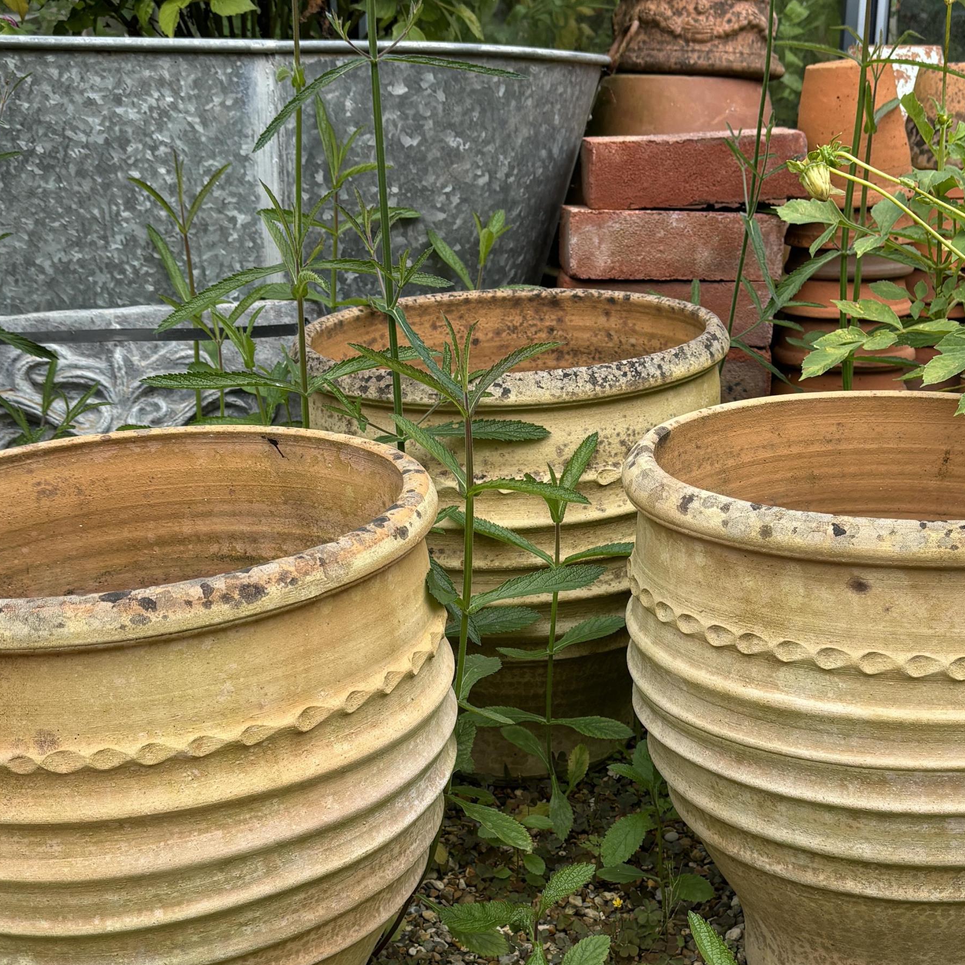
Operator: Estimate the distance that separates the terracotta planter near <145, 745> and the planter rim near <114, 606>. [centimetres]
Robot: 8.7 cm.
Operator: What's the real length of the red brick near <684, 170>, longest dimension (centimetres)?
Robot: 23.4 cm.
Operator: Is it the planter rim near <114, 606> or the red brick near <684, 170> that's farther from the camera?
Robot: The red brick.
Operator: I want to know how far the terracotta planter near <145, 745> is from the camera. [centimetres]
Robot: 105.7 cm.
